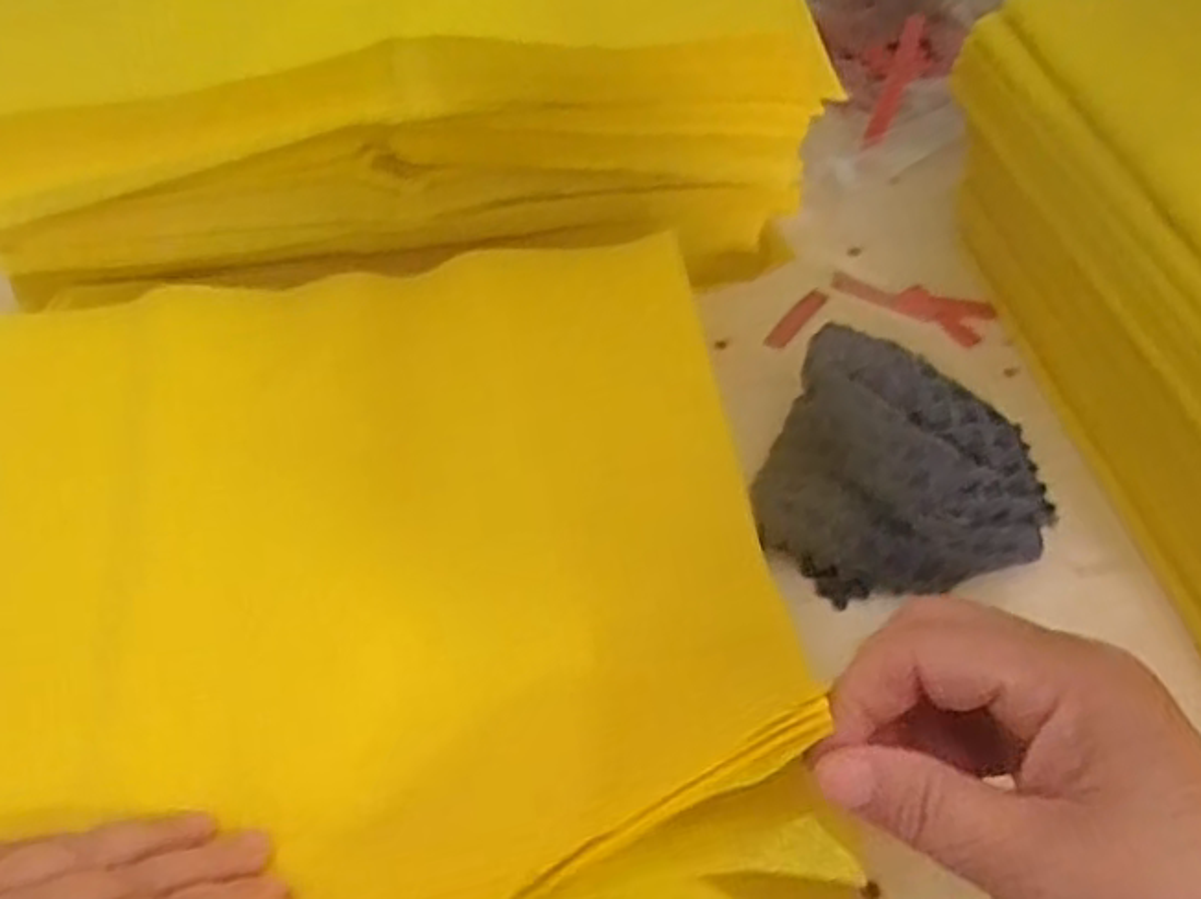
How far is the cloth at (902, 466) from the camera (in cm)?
42.2
